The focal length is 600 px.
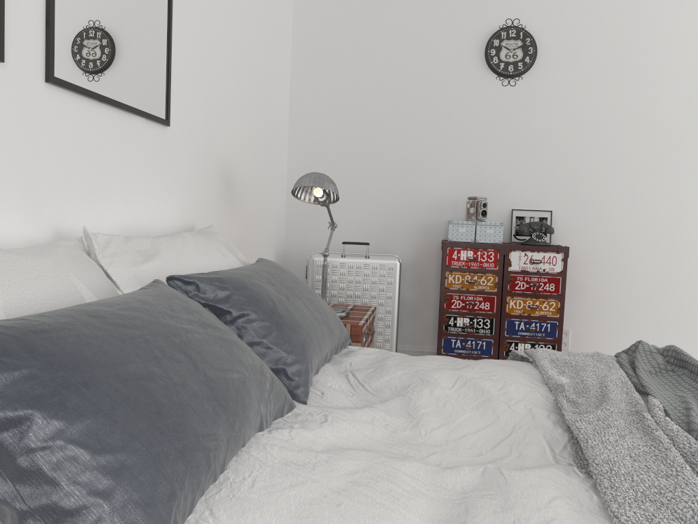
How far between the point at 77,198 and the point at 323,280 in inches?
59.0

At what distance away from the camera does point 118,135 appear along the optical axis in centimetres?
194

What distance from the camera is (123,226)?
2.00 meters

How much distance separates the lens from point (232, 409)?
1.09 m

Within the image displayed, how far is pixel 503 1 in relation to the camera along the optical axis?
387 cm

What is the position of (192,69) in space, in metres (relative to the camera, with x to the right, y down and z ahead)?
(-0.64, -0.79, 2.49)

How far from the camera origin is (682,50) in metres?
3.73

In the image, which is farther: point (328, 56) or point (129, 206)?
point (328, 56)

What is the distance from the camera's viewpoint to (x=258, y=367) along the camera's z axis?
4.33 feet

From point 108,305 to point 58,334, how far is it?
0.70 feet

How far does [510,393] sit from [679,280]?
8.67 feet

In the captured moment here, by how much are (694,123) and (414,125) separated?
1.73m

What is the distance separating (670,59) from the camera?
375 cm

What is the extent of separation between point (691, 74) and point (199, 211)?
3126 mm

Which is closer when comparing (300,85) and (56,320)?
(56,320)

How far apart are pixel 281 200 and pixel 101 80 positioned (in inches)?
88.5

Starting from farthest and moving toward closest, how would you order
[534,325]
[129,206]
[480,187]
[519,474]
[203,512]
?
[480,187] > [534,325] > [129,206] > [519,474] > [203,512]

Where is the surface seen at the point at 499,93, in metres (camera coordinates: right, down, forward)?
(0.97, -1.09, 3.91)

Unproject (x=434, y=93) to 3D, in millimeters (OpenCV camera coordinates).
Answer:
(560, -1105, 3959)

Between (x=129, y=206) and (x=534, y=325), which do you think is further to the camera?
(x=534, y=325)

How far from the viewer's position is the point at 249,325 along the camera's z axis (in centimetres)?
163

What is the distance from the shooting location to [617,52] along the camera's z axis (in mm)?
3790

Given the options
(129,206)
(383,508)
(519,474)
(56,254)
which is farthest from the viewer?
(129,206)
